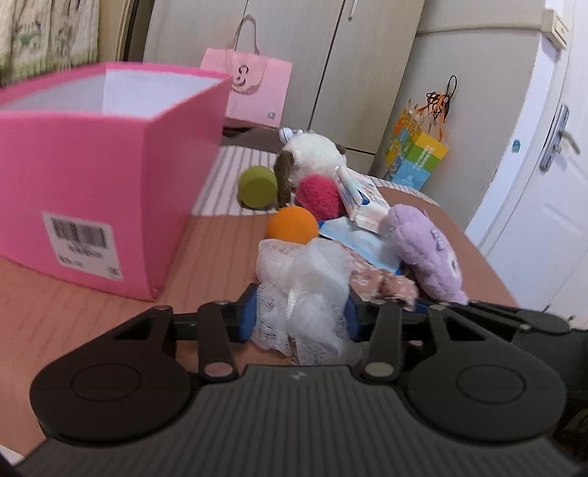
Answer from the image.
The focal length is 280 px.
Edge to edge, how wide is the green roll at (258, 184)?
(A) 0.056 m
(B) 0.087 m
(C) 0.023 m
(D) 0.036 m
(D)

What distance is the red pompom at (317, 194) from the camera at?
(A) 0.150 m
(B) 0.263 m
(B)

